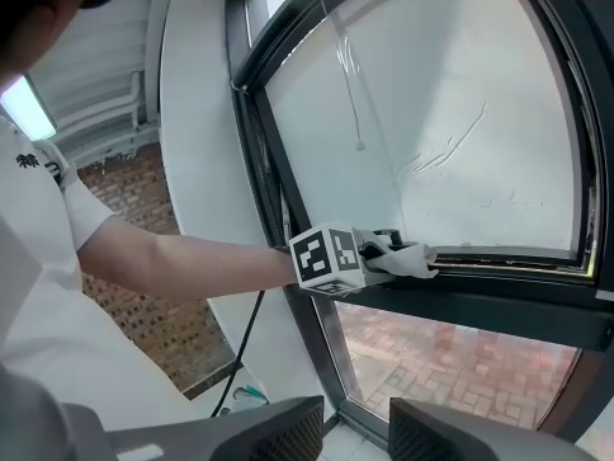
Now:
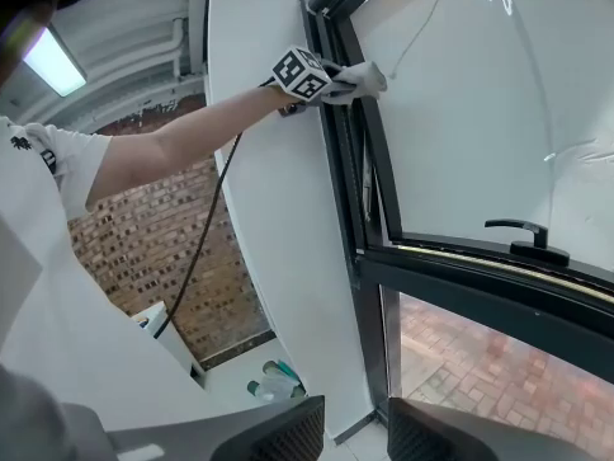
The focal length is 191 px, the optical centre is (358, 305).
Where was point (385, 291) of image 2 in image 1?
[317, 301]
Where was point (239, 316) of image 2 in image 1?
[205, 350]
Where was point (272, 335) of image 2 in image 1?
[238, 365]
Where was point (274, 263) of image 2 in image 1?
hidden
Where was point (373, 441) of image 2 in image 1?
[341, 441]
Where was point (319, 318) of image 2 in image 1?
[265, 329]
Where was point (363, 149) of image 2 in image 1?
[280, 195]
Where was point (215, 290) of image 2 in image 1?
[180, 326]
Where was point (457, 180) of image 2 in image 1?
[343, 210]
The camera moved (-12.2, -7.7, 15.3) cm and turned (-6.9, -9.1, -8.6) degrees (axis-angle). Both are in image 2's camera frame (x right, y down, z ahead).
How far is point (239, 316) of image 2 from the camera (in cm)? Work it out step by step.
Match in image 1: (205, 350)
Lens distortion: too large to triangulate
Depth ≈ 148.6 cm
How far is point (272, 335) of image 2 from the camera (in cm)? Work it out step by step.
Match in image 1: (238, 365)
Lens distortion: too large to triangulate
Depth ≈ 169.4 cm
